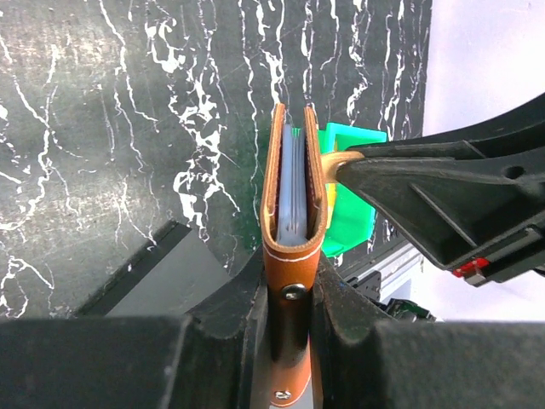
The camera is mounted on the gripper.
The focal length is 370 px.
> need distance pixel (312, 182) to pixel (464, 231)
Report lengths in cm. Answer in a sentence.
The actual distance between pixel (312, 182) and pixel (464, 231) is close to 11.7 cm.
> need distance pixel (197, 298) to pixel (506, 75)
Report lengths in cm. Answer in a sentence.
The actual distance between pixel (197, 298) and pixel (506, 75) is close to 62.1 cm.
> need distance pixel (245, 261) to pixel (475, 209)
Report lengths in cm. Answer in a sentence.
The actual distance between pixel (245, 261) and pixel (475, 209) is close to 31.0 cm.
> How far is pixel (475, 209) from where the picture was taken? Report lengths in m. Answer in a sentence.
The distance from the camera to pixel (475, 209) is 0.178 m.
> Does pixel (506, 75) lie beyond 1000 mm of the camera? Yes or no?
no
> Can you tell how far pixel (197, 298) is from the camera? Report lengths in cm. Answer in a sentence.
From the viewpoint of this photo, pixel (197, 298) is 38.0 cm away.
